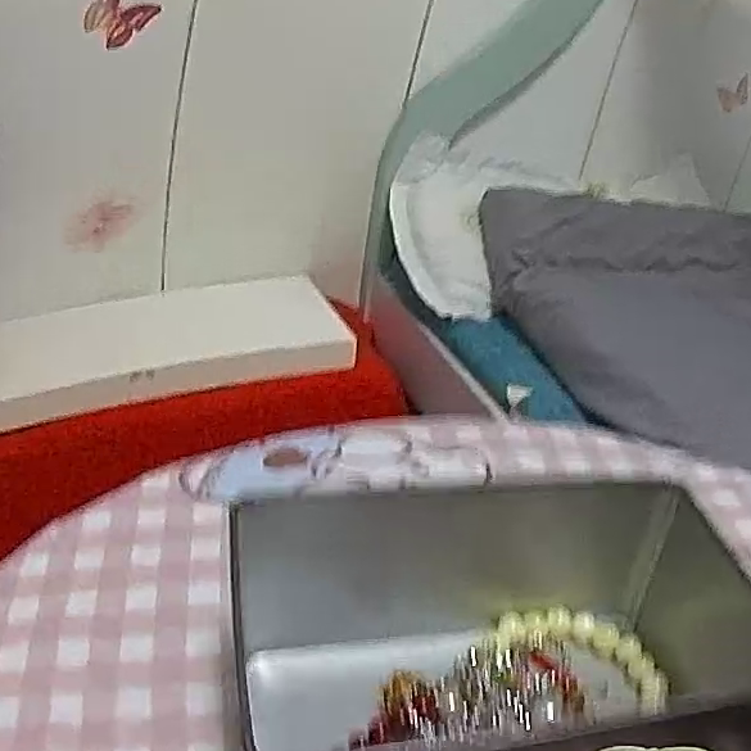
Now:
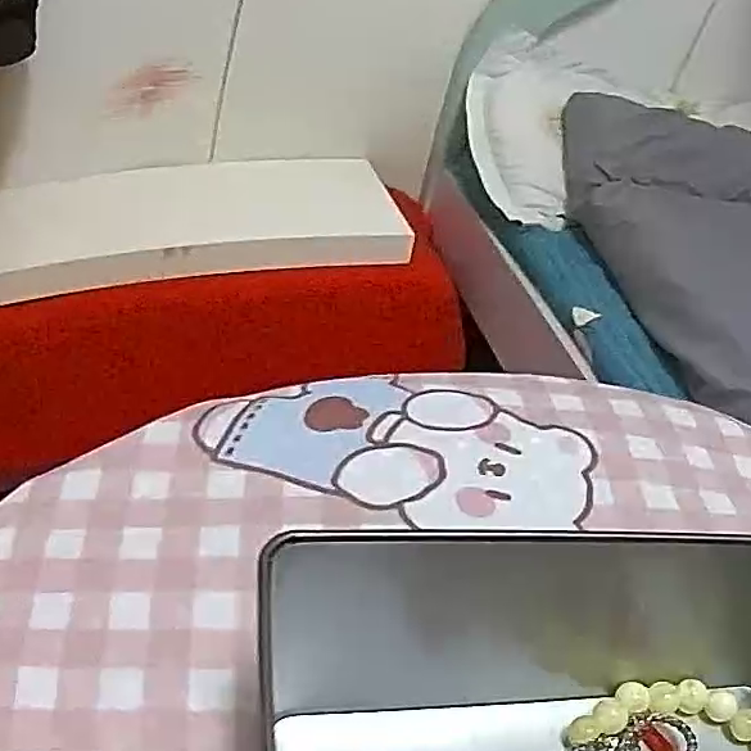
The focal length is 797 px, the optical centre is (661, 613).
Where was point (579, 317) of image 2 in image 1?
[513, 395]
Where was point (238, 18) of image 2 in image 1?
[173, 152]
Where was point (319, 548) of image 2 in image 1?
[271, 509]
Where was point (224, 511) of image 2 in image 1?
[207, 530]
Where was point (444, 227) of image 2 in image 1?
[383, 330]
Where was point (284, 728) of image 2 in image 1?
[254, 657]
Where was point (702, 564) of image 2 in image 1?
[540, 500]
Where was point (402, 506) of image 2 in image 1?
hidden
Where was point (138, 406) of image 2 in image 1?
hidden
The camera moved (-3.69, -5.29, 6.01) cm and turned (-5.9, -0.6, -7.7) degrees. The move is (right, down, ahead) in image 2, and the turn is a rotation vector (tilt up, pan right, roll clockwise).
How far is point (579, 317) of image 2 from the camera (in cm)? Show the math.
Same point in image 1: (513, 395)
Lens distortion: too large to triangulate
Estimated depth ≈ 89.5 cm
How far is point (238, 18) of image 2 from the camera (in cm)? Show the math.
Same point in image 1: (173, 152)
Lens distortion: too large to triangulate
Estimated depth ≈ 77.1 cm
